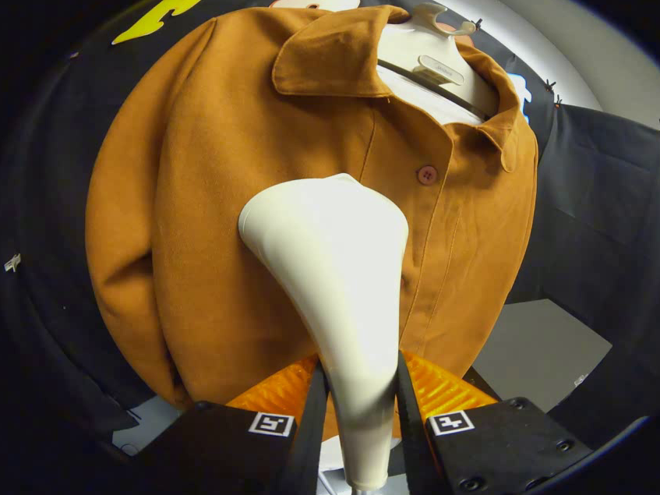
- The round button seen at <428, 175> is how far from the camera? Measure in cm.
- 16.5 cm
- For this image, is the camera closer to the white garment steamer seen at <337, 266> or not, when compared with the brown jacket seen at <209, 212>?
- Yep
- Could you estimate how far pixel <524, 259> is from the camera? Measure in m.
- 0.919 m
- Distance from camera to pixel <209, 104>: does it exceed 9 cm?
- Yep
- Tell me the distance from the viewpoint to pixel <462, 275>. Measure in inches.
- 8.5 in
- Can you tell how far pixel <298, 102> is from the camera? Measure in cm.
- 13.5 cm
